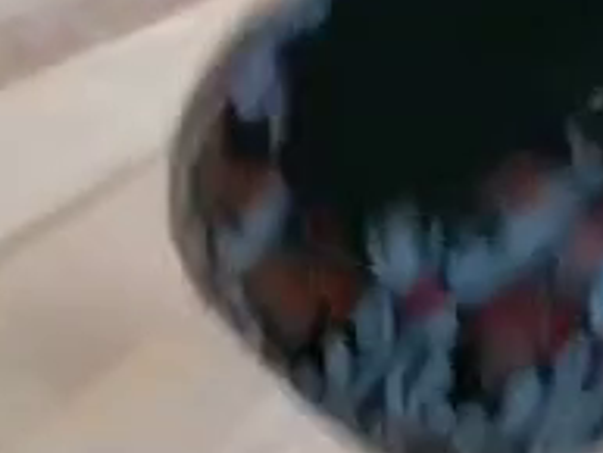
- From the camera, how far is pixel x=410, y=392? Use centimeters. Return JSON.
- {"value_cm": 9.2}
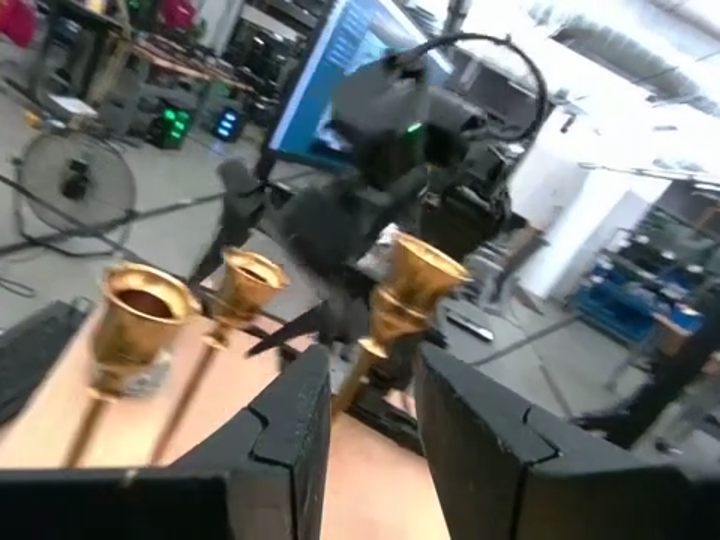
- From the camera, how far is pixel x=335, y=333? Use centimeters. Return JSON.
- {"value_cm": 37.7}
